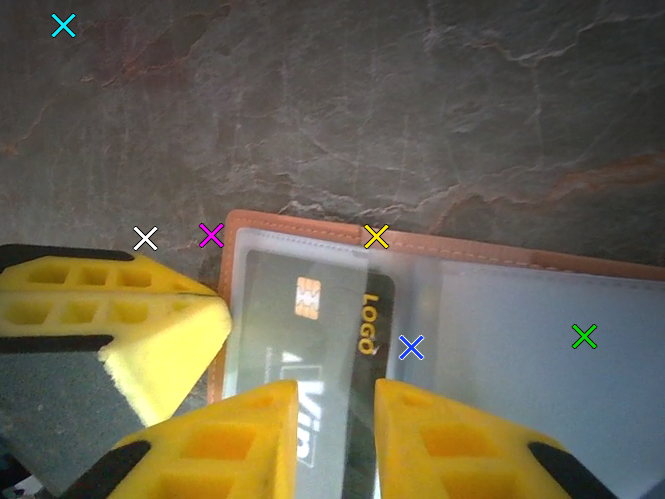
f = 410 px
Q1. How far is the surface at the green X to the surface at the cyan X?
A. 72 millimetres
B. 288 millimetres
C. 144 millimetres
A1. B

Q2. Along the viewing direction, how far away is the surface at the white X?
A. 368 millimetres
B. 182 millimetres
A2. B

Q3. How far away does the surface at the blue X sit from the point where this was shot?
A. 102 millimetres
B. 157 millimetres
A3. A

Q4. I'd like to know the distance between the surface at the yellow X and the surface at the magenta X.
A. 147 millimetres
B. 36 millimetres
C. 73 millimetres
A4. C

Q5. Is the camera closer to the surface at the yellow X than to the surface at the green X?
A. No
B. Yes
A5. A

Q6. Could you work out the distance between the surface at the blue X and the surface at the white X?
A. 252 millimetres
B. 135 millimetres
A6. B

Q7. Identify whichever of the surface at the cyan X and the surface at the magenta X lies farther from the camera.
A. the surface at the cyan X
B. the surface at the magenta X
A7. A

